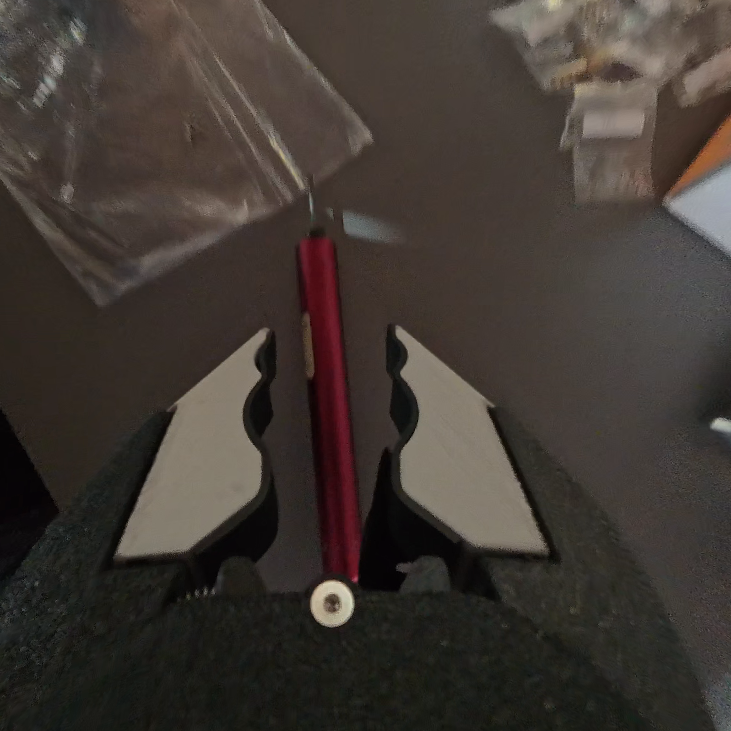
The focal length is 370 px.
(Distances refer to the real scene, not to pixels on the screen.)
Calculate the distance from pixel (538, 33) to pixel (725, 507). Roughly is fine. roughly 10 inches
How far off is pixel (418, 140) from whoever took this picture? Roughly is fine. Maybe 8 inches.
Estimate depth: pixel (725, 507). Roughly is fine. Roughly 8 inches.
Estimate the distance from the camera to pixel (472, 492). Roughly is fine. It's 3 inches away.
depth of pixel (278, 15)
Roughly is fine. Estimated at 8 inches.
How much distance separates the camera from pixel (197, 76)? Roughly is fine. Maybe 8 inches.
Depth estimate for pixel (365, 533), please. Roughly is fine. 7 inches or so.
